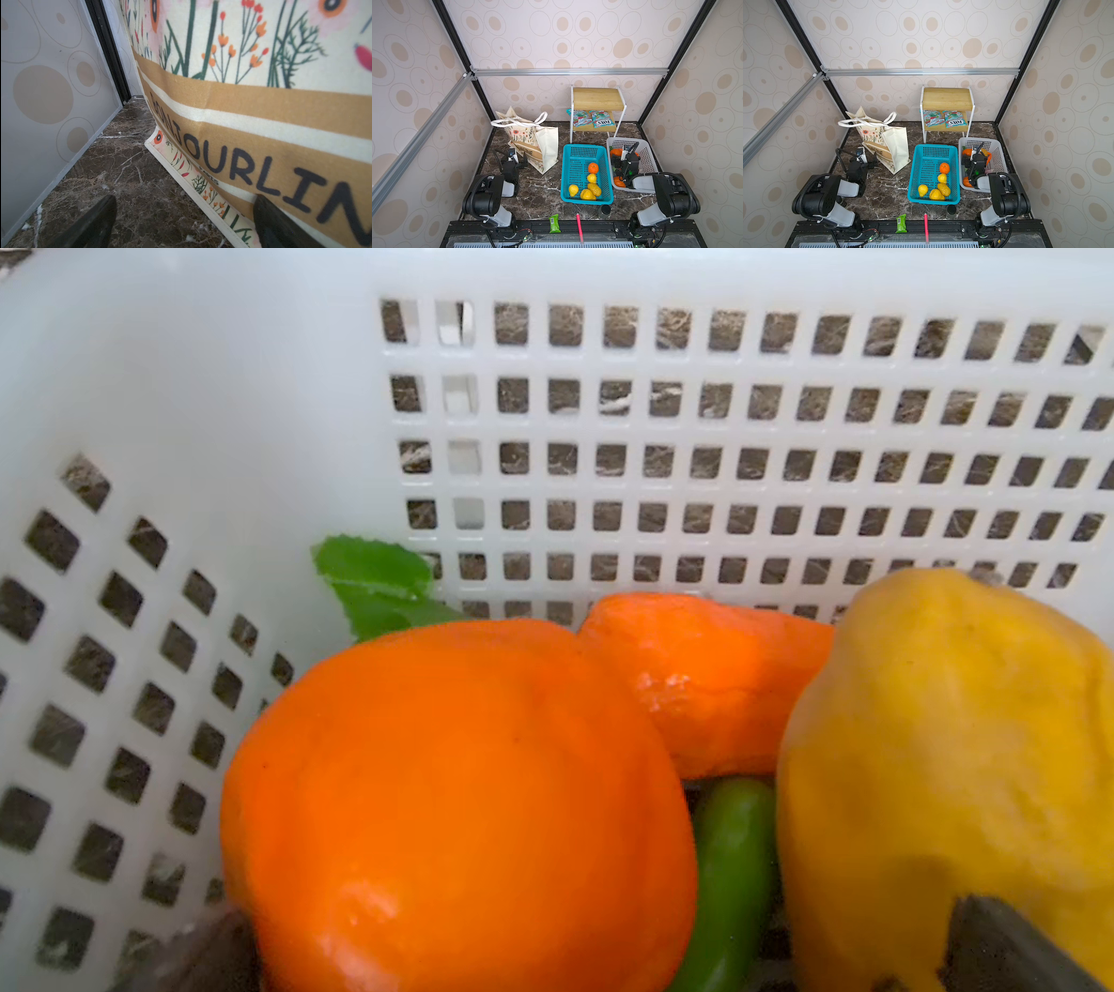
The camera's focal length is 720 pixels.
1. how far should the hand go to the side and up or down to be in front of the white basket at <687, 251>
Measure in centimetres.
right: 1.7, then up: 7.2
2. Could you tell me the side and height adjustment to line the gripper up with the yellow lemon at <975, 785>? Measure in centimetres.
right: 5.2, then up: 1.5
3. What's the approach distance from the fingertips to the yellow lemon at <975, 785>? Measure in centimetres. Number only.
1.1
